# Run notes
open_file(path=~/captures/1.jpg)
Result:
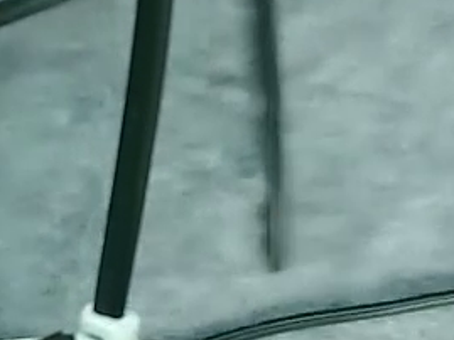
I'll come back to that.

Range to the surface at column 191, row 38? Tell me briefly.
Roughly 6.7 inches.
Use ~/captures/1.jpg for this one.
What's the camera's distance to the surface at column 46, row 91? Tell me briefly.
It's about 6.8 inches away.
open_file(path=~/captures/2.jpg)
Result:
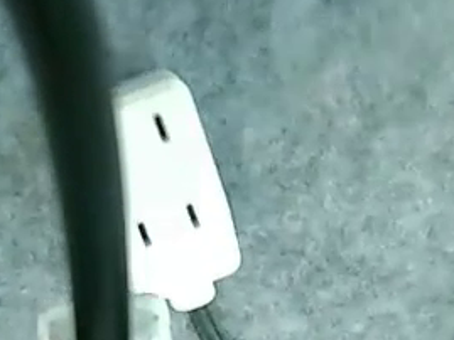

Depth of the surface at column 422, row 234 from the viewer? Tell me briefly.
Its depth is about 8.3 inches.
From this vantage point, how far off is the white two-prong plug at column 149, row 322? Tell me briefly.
I'd estimate 5.5 inches.
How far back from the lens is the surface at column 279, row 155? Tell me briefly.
7.7 inches or so.
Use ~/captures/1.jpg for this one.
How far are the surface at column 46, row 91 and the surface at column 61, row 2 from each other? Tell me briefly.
Looks like 0.8 inches.
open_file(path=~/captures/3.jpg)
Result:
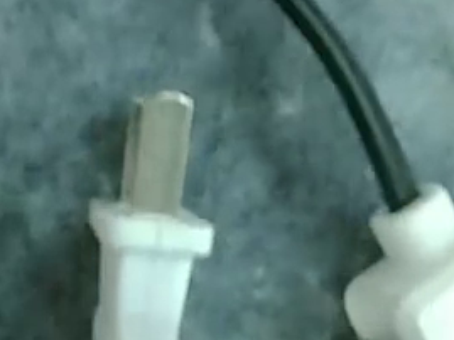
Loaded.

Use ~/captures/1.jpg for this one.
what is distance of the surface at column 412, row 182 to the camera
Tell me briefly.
The depth is 7.3 inches.
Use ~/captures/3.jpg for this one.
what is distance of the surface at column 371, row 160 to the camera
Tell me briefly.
It's 4.2 inches away.
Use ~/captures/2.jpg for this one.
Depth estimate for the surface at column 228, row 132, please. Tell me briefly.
About 7.5 inches.
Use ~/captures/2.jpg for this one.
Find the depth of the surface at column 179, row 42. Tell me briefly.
Somewhere near 7.2 inches.
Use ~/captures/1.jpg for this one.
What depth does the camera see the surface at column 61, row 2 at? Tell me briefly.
6.5 inches, roughly.
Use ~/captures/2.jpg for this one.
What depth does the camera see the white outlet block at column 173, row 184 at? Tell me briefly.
That's 6.6 inches.
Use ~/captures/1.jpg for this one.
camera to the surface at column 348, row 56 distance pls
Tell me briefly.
I'd estimate 6.9 inches.
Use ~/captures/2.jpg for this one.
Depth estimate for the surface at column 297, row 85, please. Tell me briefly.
About 7.6 inches.
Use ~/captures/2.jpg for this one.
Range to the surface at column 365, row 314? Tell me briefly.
That's 8.3 inches.
